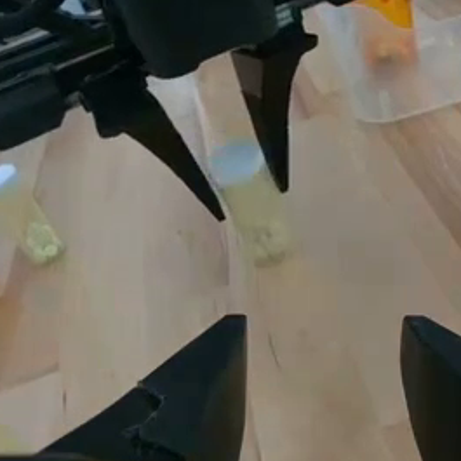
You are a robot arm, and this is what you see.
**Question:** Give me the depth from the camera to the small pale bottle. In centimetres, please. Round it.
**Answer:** 27 centimeters

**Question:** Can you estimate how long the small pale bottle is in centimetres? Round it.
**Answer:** 7 centimeters

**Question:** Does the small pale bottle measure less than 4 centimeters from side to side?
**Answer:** yes

